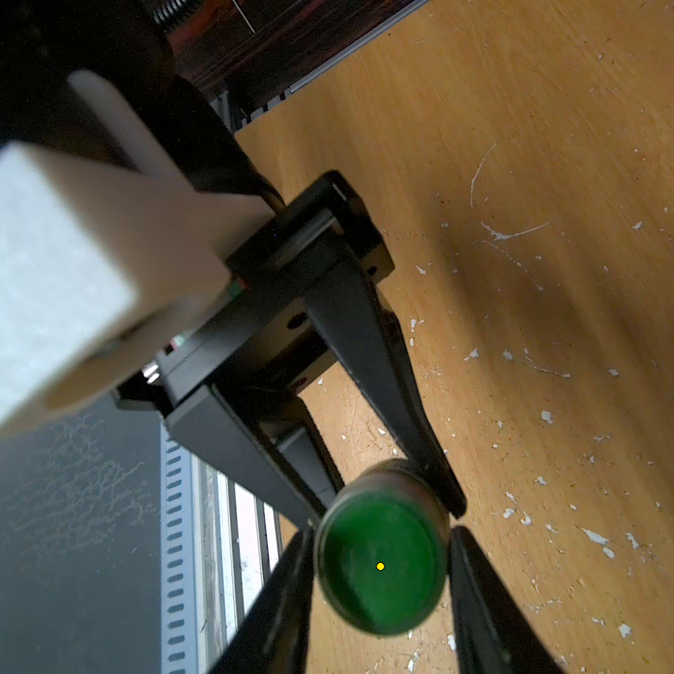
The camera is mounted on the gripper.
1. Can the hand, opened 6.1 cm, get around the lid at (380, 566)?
yes
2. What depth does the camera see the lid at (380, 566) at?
about 9 cm
